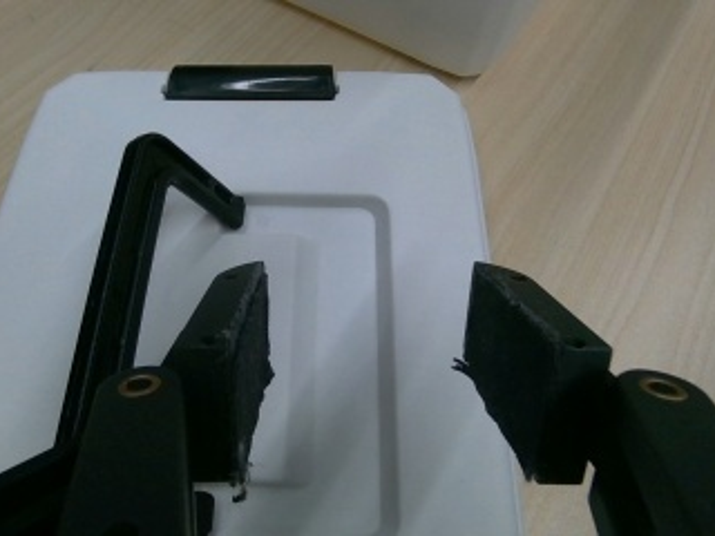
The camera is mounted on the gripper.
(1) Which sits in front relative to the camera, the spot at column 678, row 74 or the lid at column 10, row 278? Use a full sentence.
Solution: Looking at the spot at column 678, row 74 and the lid at column 10, row 278, the camera sits closer to the lid at column 10, row 278.
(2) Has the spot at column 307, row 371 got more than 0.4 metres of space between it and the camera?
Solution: No.
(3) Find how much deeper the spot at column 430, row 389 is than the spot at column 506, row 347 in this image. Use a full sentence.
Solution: Measured from the camera, the spot at column 430, row 389 sits behind the spot at column 506, row 347 by 0.06 metres.
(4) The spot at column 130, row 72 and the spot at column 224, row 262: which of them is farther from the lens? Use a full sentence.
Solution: Between the spot at column 130, row 72 and the spot at column 224, row 262, the more distant from the lens is the spot at column 130, row 72.
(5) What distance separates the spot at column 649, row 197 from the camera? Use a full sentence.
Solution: The spot at column 649, row 197 appears at a camera distance of 0.21 metres.
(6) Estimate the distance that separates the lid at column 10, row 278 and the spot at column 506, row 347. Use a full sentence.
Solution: Between the lid at column 10, row 278 and the spot at column 506, row 347, the distance is 0.16 metres.
